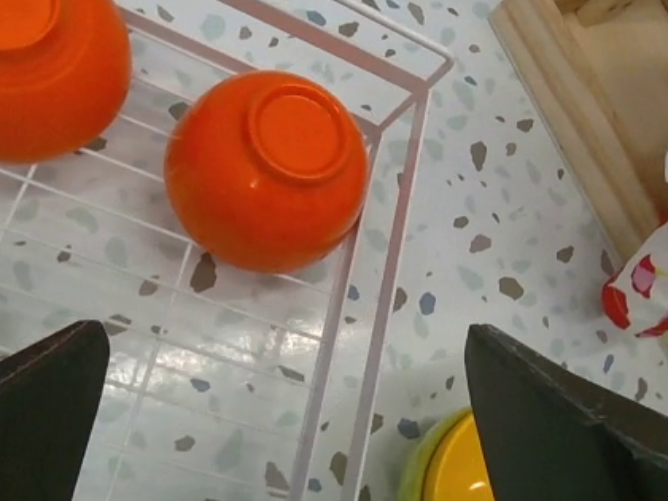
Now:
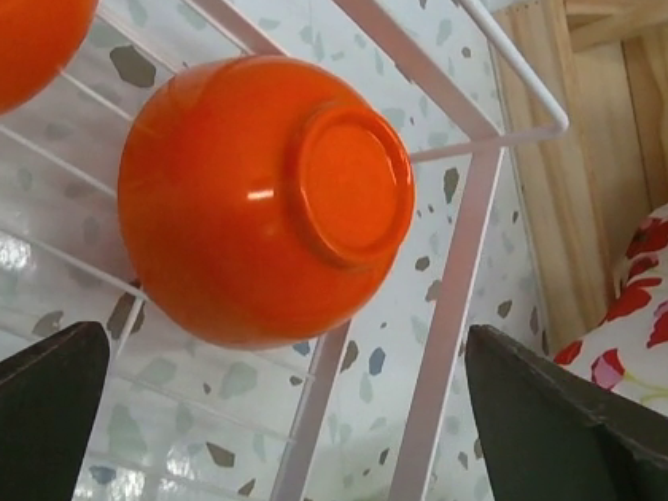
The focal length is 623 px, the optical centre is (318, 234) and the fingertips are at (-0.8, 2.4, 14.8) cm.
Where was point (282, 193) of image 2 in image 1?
[245, 149]
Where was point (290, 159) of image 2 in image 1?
[245, 127]
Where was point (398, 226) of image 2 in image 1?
[343, 149]
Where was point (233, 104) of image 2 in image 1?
[214, 105]
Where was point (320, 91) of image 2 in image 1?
[263, 82]
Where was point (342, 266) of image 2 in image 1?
[302, 185]
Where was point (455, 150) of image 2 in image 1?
[406, 104]
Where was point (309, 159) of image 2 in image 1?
[257, 123]
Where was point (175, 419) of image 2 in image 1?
[250, 347]
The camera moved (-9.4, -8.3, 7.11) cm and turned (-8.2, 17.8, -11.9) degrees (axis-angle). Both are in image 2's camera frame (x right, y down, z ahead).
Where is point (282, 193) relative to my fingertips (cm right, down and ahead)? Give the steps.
In image 1: (245, 149)
Lens distortion: small
Corrected for the turn = (245, 149) rotated by (8.2, -17.8, 11.9) degrees = (62, 7)
Parallax in x = 62 - 282 = -220 px
Pixels from centre = 62 - 318 = -256 px
Depth = (focal length · move right - pixels from centre · move ahead) / parallax = (623 · (-9.4) - (-256) · 7.11) / (-220) = (-5856.2 - (-1820.16)) / (-220) = -4036.04 / (-220) = 18.3 cm
Right of the camera = (x - centre x) · depth / focal length = (282 - 318) · 18.3 / 623 = -1.1 cm
Down from the camera = (y - centre y) · depth / focal length = (193 - 234) · 18.3 / 623 = -1.2 cm
From the fingertips = (right, down, depth) - fingertips = (-1.1, -1.2, 18.3) - (-0.8, 2.4, 14.8) = (-0.3, -3.6, 3.5) cm
If I closed now, would that point be between the fingertips? no
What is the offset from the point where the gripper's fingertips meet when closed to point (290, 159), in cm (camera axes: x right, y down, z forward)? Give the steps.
In image 1: (245, 127)
Lens distortion: small
Corrected for the turn = (245, 127) rotated by (8.2, -17.8, 11.9) degrees = (66, -18)
Parallax in x = 66 - 290 = -224 px
Pixels from centre = 66 - 318 = -252 px
Depth = (focal length · move right - pixels from centre · move ahead) / parallax = (623 · (-9.4) - (-252) · 7.11) / (-224) = (-5856.2 - (-1791.72)) / (-224) = -4064.48 / (-224) = 18.1 cm
Right of the camera = (x - centre x) · depth / focal length = (290 - 318) · 18.1 / 623 = -0.8 cm
Down from the camera = (y - centre y) · depth / focal length = (159 - 234) · 18.1 / 623 = -2.2 cm
From the fingertips = (right, down, depth) - fingertips = (-0.8, -2.2, 18.1) - (-0.8, 2.4, 14.8) = (0.0, -4.6, 3.3) cm
If I closed now, would that point be between the fingertips? no
